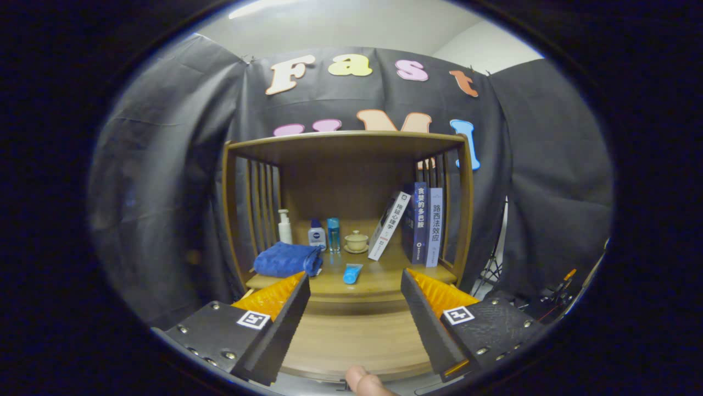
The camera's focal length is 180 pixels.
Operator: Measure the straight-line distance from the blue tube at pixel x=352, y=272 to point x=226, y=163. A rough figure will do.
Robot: roughly 413 mm
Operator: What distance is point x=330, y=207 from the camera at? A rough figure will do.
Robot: roughly 678 mm
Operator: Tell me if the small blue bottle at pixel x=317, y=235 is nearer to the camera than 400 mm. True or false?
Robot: false
